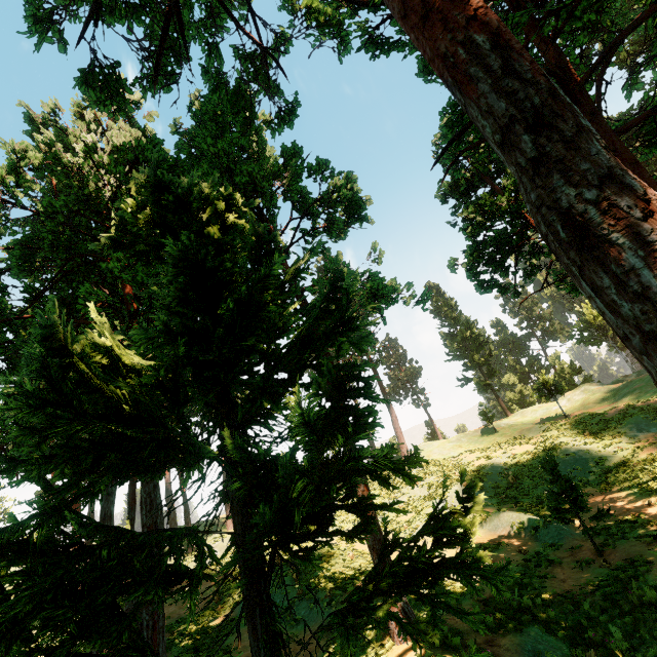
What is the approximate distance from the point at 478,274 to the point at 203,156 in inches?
674

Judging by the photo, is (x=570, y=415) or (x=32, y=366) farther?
(x=570, y=415)

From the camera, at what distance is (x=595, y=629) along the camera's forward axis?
8.47 m

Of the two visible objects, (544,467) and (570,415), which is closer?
(544,467)

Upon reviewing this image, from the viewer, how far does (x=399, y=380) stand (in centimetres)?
6288

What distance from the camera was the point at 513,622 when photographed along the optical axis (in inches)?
368

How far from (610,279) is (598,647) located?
10.7 metres

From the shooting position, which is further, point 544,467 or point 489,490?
point 489,490

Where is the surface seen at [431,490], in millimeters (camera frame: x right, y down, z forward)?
(7979, 12505, 25406)

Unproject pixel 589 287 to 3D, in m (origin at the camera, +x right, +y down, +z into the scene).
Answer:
(2.22, -0.34, 2.79)

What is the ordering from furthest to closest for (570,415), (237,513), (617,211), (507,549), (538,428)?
(570,415) → (538,428) → (507,549) → (237,513) → (617,211)

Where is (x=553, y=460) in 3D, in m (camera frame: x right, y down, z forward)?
(9.03, 5.29, 13.16)

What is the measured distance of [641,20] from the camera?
19.4ft

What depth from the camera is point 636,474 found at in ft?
56.0

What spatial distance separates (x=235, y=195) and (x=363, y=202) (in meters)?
9.57

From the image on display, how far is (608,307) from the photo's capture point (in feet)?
8.86

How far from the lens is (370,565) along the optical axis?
16.6 meters

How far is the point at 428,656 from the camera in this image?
26.5ft

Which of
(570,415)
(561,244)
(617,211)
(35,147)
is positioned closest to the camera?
(617,211)

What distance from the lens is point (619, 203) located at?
259 cm

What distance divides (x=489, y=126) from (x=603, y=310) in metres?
2.10

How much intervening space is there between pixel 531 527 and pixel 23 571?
18753 millimetres

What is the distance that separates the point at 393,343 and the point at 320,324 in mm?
59338
